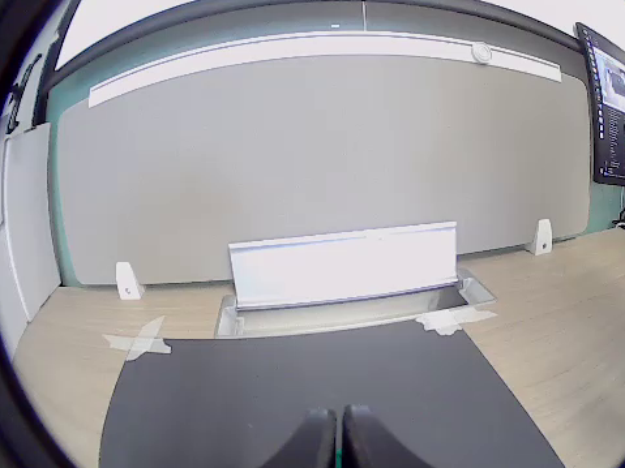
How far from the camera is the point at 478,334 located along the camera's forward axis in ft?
1.153

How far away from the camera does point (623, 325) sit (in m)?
0.264

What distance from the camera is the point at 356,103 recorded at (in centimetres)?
44.7

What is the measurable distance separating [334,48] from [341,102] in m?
0.077

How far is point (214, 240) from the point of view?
19.14 inches

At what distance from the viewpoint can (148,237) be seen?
479 mm

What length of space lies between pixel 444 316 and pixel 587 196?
418 millimetres

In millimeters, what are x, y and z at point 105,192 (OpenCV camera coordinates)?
(-324, -60, 454)

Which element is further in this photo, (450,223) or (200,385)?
(450,223)

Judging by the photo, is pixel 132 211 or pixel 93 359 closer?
pixel 93 359

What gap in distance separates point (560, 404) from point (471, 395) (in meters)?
0.095

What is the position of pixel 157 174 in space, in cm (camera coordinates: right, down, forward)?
(-21.8, -8.0, 45.3)

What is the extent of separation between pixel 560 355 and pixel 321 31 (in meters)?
0.486

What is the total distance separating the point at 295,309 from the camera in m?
0.491

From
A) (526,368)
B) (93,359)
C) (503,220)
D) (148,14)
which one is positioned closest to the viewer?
(526,368)

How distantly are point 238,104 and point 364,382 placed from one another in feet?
1.163

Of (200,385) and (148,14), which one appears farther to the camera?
(148,14)

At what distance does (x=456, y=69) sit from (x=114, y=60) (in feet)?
1.789

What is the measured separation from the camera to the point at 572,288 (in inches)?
15.37

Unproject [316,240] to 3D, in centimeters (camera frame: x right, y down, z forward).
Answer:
(0.5, 0.8, 48.3)

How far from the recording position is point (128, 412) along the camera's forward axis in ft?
0.815

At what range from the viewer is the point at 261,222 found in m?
0.483

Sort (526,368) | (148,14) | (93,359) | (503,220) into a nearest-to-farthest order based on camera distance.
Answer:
(526,368) < (93,359) < (148,14) < (503,220)
